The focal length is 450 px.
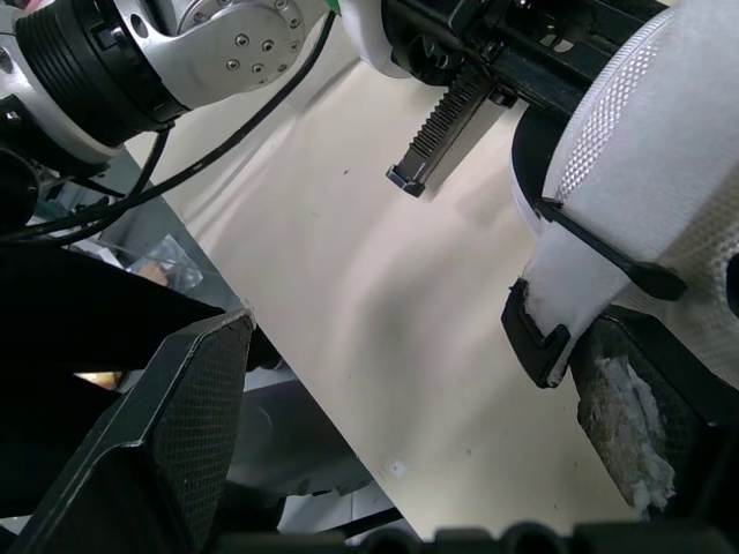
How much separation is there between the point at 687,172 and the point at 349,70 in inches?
9.96

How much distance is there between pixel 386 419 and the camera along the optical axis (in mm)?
173

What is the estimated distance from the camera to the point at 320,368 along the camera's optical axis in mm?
198

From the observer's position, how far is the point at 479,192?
195 millimetres

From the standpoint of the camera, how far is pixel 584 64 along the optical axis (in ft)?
0.315

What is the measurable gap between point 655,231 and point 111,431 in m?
0.087

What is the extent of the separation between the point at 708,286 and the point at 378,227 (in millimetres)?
154

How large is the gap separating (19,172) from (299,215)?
0.411ft

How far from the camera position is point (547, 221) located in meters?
0.087

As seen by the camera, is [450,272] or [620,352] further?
[450,272]

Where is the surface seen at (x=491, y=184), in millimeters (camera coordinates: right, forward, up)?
(51, 194, 41)

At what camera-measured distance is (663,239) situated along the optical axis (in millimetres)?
73

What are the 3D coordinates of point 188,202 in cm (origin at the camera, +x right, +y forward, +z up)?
(-12.6, 30.8, 5.3)

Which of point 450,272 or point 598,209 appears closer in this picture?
point 598,209

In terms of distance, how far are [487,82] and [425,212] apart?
0.079 m

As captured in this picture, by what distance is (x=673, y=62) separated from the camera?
2.63 inches

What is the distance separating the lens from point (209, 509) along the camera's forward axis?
0.074 meters

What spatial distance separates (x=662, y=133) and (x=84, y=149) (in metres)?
0.208

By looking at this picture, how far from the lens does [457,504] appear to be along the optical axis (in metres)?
0.148

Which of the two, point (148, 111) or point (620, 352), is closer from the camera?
point (620, 352)

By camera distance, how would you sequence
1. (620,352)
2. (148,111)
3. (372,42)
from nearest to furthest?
(620,352)
(372,42)
(148,111)

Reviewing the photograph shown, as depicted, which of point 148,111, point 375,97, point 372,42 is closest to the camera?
point 372,42

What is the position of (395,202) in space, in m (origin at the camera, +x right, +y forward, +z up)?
(0.011, 0.219, 0.037)
